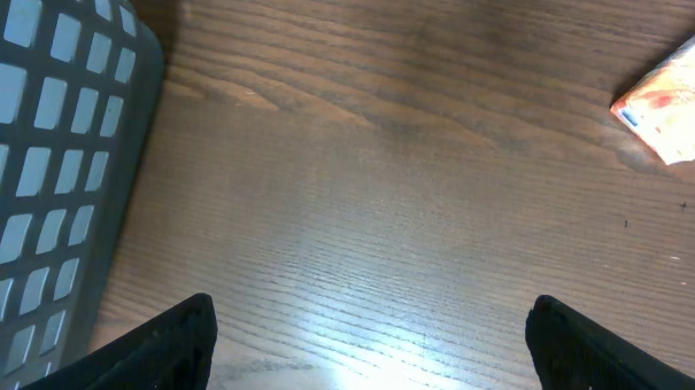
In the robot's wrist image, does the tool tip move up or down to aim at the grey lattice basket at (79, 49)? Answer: Going by the hand-eye camera, the hand must shift toward the grey lattice basket up.
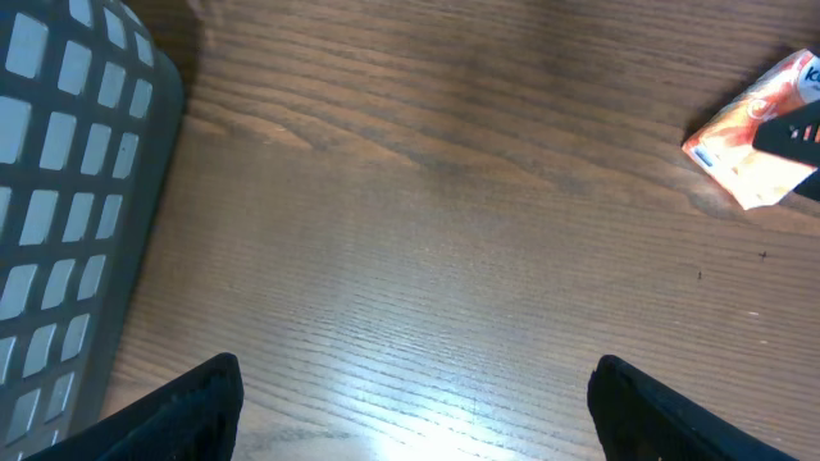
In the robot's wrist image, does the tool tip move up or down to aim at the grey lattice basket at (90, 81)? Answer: Going by the hand-eye camera, the hand must shift toward the grey lattice basket up.
